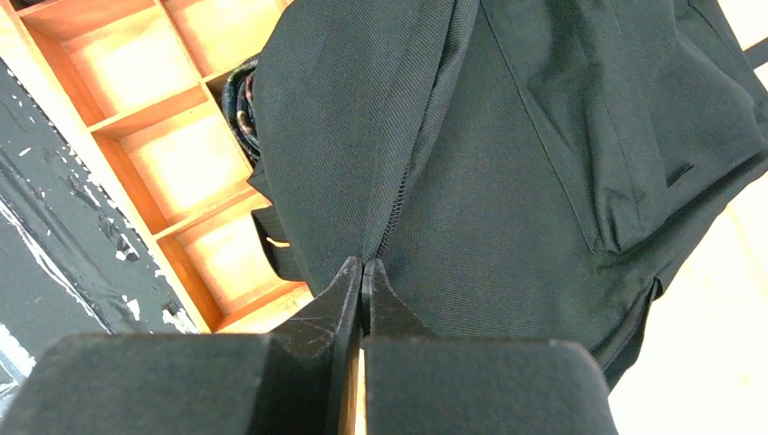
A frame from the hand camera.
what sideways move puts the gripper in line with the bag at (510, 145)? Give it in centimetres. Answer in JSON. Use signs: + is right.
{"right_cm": 9.4}
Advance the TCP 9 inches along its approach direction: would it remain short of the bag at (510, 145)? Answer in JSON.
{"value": false}
